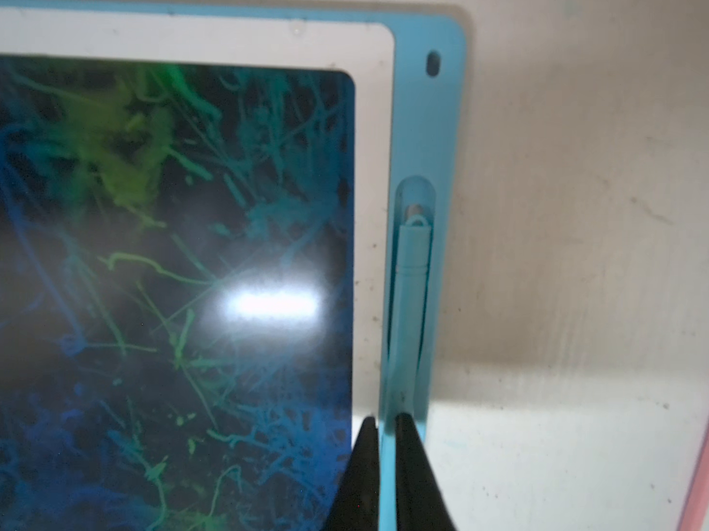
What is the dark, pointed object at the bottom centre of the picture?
The tips of the gripper's fingers
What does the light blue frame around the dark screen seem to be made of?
It seems to be made of plastic.
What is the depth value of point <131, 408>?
Approximately 11.4 cm.
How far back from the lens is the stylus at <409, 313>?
Approximately 9.4 cm.
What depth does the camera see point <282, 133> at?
Approximately 8.1 cm.
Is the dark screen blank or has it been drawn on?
It is covered in blue and green scribbles.
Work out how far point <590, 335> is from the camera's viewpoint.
Approximately 9.2 cm.
